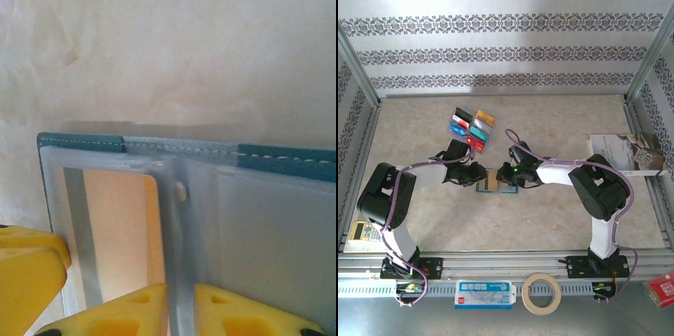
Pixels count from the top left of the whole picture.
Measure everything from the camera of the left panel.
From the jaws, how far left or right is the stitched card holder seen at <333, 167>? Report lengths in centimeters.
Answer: Looks like 3.1 cm right.
